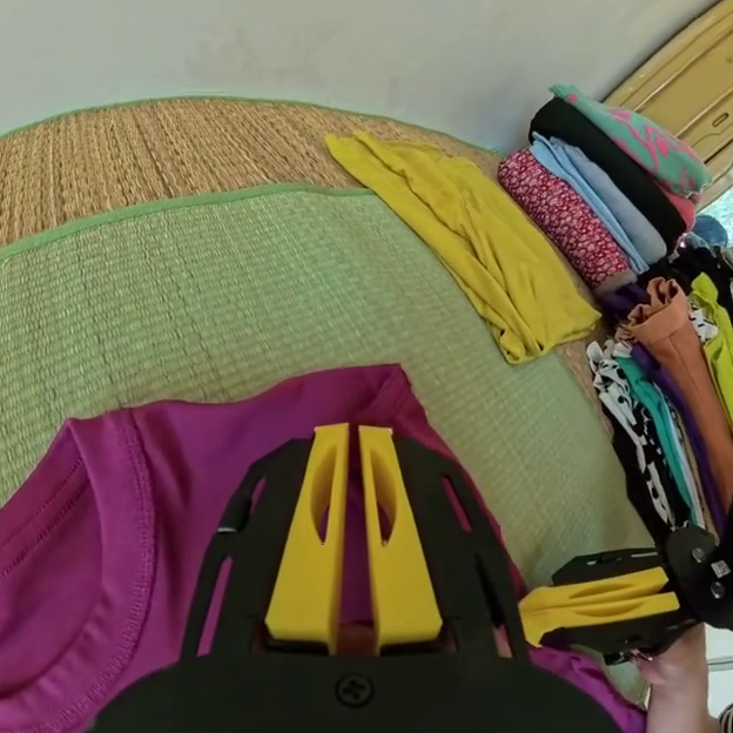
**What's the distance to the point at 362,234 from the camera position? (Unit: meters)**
approx. 0.316 meters

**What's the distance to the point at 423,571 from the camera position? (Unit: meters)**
approx. 0.065 meters

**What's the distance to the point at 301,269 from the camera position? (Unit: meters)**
approx. 0.257 meters

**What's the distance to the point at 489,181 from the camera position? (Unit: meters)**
approx. 0.583 meters

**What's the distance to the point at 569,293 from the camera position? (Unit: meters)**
approx. 0.479 meters

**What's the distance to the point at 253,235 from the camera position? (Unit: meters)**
approx. 0.256 meters

